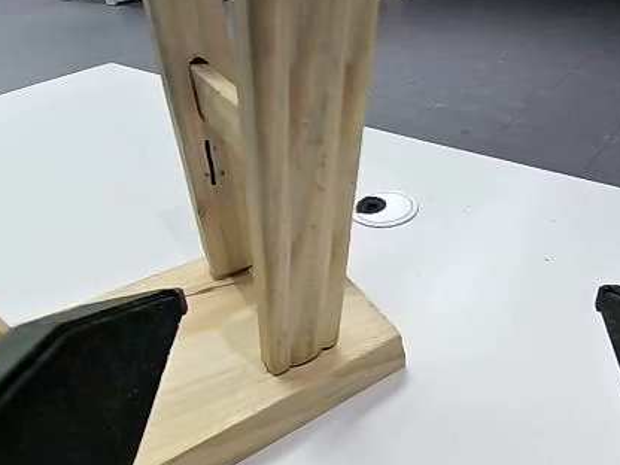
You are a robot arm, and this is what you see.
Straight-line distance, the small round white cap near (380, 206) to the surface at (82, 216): twenty-eight centimetres.
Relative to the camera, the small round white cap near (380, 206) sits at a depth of thirty-nine centimetres.
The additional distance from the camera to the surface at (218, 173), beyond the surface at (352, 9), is twelve centimetres.
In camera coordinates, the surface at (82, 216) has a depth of forty-six centimetres.
